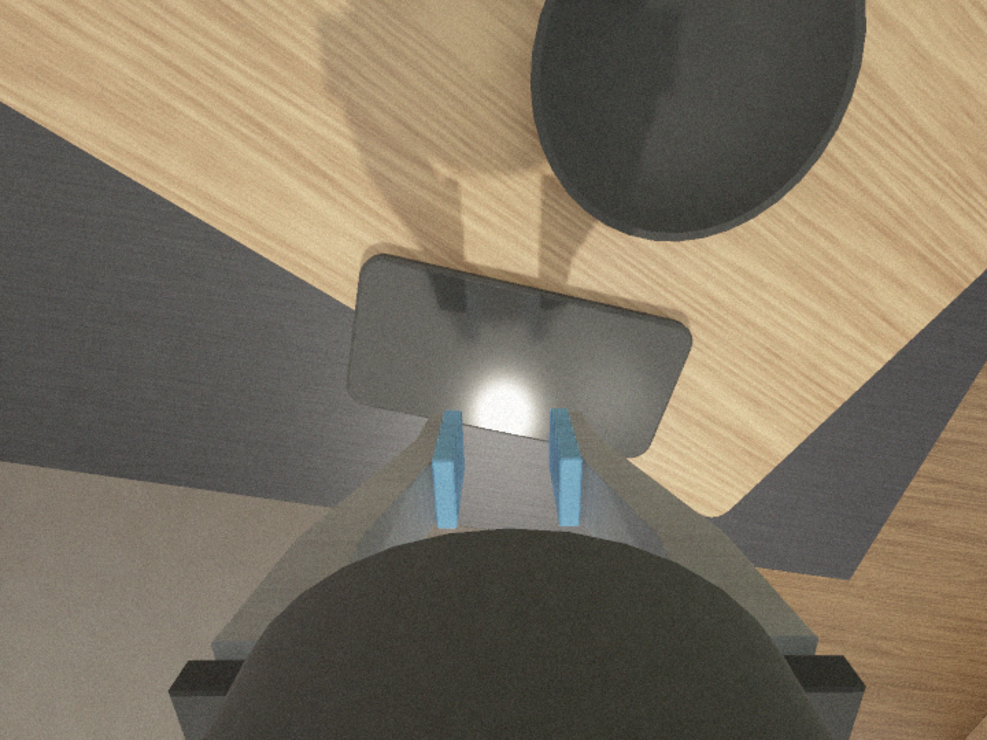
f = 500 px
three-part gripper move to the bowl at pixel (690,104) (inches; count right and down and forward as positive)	[3, -4, 2]
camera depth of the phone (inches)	8
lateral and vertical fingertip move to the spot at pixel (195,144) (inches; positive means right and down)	[-5, -4]
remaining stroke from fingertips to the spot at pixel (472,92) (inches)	2
